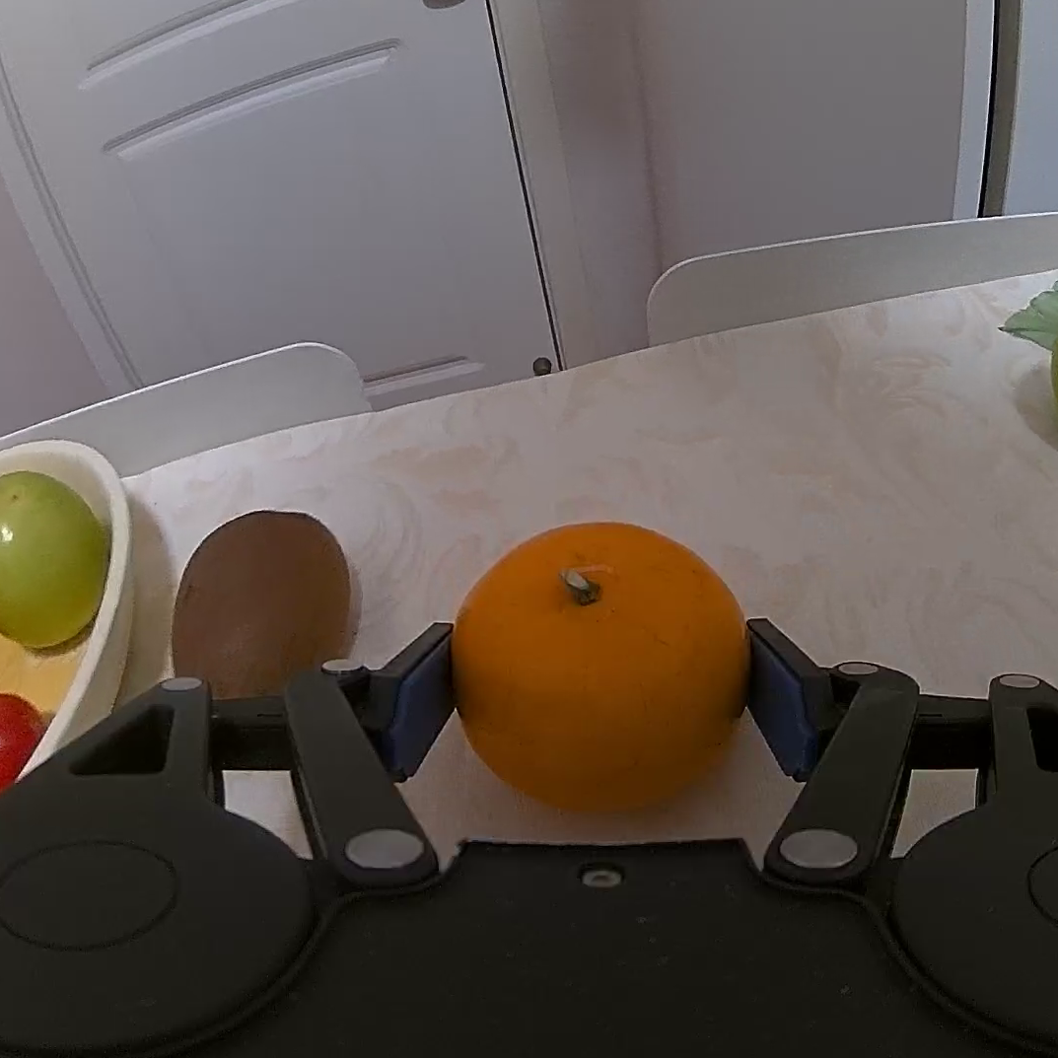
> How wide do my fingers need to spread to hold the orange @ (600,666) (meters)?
around 0.054 m
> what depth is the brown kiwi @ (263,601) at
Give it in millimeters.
around 168 mm
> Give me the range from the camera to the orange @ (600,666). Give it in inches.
around 4.7 in
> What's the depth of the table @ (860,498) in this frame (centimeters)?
around 20.8 cm
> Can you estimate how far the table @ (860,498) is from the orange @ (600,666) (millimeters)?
around 120 mm
